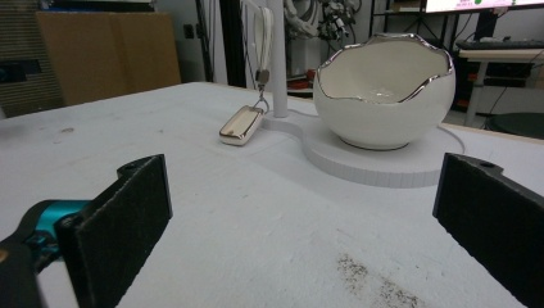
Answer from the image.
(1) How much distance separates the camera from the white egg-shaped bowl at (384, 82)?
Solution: 32.5 centimeters.
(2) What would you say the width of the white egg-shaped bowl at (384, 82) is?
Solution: 12.3 centimeters.
